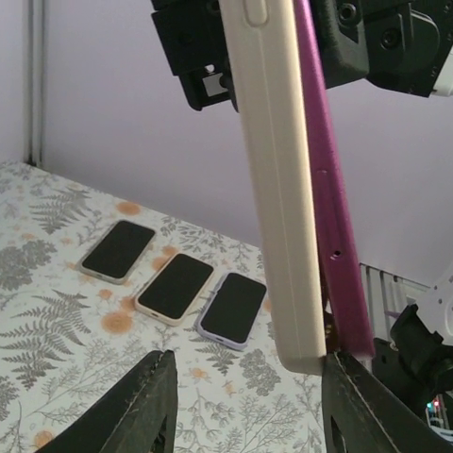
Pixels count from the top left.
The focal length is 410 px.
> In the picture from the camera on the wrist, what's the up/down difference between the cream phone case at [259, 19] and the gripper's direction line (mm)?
Up 74 millimeters
